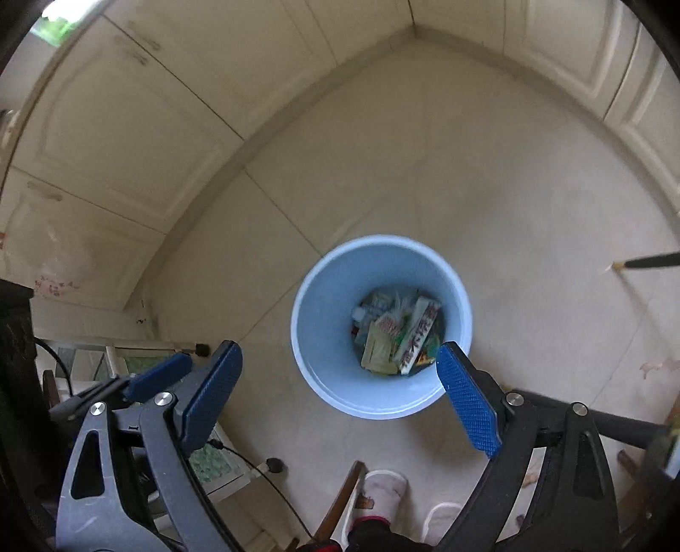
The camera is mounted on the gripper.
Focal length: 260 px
1. Depth check: which is nearer the camera, point <250, 55> or point <516, 349>? Answer in a sentence.
Point <516, 349> is closer.
2. Point <287, 95> from point <516, 349>, distance in m? Tell me briefly.
~0.892 m
3. What's the z-distance of point <416, 54> from the camera in m? Tell me briefly.
Around 0.604 m.
4. Q: distance between point <298, 462> and point <273, 102> in m? Tell me briefly.
Roughly 0.999 m in a straight line.
5. In three-dimensional space, how far apart are point <404, 166> and point <250, 55> in m? Tell me briefly.
Roughly 0.529 m.
6. Which one is farther, camera-wise: point <298, 462> or point <273, 102>? Answer in a sentence.
Point <273, 102>, it's more distant.
7. In this picture, how far from the camera is point <287, 95> in m? Tell me briefly.
Roughly 0.654 m from the viewpoint.
